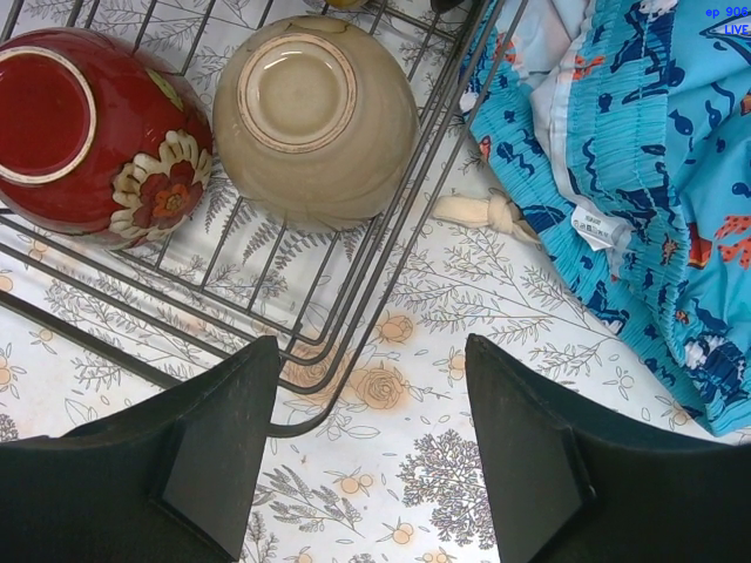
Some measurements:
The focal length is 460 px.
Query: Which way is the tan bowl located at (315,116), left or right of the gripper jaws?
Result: The answer is left.
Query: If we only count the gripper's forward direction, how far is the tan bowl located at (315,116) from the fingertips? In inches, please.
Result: 4.2 inches ahead.
